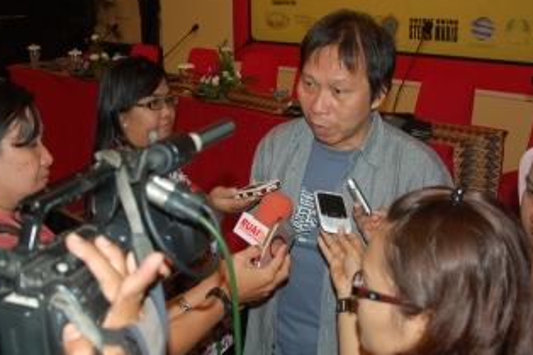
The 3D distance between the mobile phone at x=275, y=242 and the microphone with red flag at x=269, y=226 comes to 3 centimeters.
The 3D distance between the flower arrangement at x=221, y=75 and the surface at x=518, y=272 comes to 210 centimeters.
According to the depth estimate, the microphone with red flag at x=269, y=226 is 133 centimeters from the camera.
